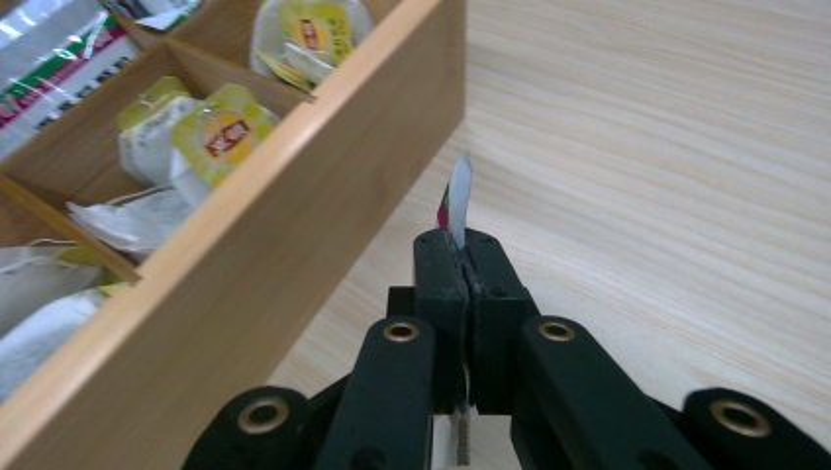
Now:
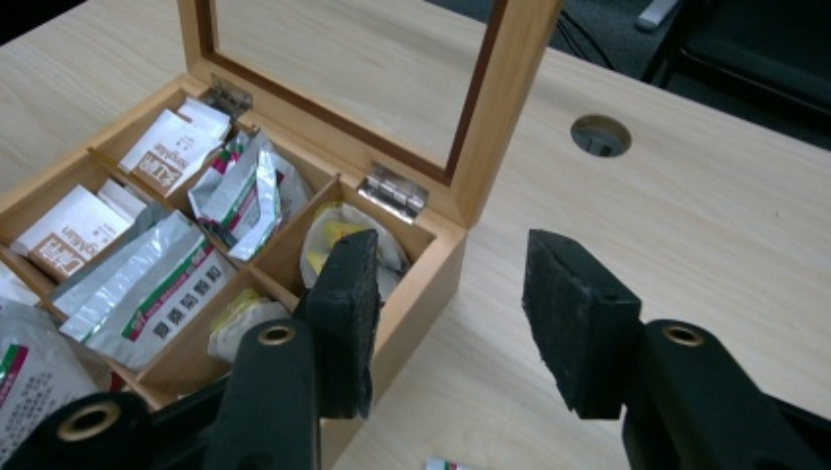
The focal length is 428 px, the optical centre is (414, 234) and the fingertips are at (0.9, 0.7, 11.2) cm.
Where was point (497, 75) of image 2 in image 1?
out of view
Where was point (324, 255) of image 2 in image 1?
[283, 58]
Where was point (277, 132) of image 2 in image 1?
out of view
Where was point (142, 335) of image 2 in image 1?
[13, 124]
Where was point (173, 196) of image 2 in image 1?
out of view
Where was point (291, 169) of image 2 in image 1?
out of view
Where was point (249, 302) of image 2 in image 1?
[174, 94]
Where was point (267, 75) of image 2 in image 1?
out of view
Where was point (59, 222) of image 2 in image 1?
out of view
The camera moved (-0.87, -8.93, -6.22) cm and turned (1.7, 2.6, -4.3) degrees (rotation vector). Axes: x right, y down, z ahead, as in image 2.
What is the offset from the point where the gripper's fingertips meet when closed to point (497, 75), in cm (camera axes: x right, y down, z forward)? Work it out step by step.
Match in image 1: out of view, so can't triangulate
Estimated depth ≈ 17.7 cm
Right of the camera = (x − centre x) × depth ÷ focal length = (497 − 414) × 17.7 ÷ 428 = 3.4 cm
Down from the camera = (y − centre y) × depth ÷ focal length = (75 − 234) × 17.7 ÷ 428 = -6.6 cm
From the fingertips = (right, down, depth) − fingertips = (3.4, -6.6, 17.7) − (0.9, 0.7, 11.2) = (2.5, -7.3, 6.5) cm
If I closed now, would that point be between the fingertips? no
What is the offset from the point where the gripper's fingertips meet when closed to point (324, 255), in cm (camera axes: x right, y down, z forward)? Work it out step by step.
Match in image 1: (283, 58)
Lens distortion: small
With the camera's turn undone = (283, 58) rotated by (-1.7, -2.6, 4.3) degrees = (276, 60)
Parallax in y = 60 − 255 = -195 px
Pixels from centre = 60 − 234 = -174 px
Depth = (focal length × move down − pixels from centre × move ahead) ÷ parallax = (428 × (-8.93) − (-174) × (-6.22)) ÷ (-195) = (-3822.04 − 1082.28) ÷ (-195) = -4904.32 ÷ (-195) = 25.2 cm
Right of the camera = (x − centre x) × depth ÷ focal length = (324 − 414) × 25.2 ÷ 428 = -5.3 cm
Down from the camera = (y − centre y) × depth ÷ focal length = (255 − 234) × 25.2 ÷ 428 = 1.2 cm
From the fingertips = (right, down, depth) − fingertips = (-5.3, 1.2, 25.2) − (0.9, 0.7, 11.2) = (-6.2, 0.5, 14.0) cm
If I closed now, would that point be between the fingertips? no
